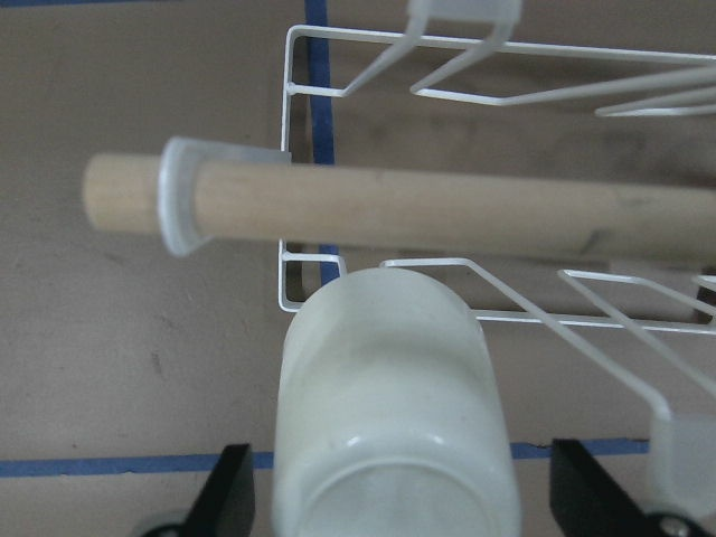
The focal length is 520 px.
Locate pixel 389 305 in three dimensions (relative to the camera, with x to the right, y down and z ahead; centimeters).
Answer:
(0.9, 1.1, 15.5)

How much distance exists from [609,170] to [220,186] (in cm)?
22.9

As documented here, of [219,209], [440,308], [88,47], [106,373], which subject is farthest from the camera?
[106,373]

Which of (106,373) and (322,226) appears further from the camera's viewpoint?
(106,373)

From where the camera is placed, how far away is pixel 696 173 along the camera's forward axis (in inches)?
10.14

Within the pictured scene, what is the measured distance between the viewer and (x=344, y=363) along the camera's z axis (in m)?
0.13

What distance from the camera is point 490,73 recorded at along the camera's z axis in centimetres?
24.8

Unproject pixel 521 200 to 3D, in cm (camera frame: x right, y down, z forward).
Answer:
(2.6, -1.1, 8.5)

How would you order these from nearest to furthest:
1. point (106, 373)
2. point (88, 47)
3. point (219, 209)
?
point (219, 209) → point (88, 47) → point (106, 373)

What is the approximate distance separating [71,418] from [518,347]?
242 millimetres

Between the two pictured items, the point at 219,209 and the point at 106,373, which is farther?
the point at 106,373

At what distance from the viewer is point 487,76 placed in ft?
0.81

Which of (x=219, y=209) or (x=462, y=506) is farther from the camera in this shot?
(x=462, y=506)

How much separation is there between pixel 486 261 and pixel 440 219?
0.19m

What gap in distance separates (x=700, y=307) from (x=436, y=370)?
213mm

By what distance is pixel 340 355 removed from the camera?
13.6 centimetres

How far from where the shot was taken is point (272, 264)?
264 mm

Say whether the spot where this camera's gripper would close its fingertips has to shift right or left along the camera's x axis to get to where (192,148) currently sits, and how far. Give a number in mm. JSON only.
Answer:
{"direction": "left", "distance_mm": 40}

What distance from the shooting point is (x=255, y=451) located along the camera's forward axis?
0.28 metres

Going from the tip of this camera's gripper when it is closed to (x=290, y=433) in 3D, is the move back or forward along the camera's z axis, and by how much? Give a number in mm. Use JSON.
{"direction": "back", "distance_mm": 35}

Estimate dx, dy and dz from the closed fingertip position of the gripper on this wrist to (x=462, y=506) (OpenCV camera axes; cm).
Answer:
(1.0, -0.7, -4.9)

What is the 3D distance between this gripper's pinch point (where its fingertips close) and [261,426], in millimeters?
140

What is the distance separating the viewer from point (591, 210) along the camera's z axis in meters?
0.09

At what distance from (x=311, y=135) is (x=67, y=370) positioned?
177 mm

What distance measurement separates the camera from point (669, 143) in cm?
25.5

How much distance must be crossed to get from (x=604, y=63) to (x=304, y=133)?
0.15m

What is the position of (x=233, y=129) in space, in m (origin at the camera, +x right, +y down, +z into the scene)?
(-0.061, -0.067, 0.251)
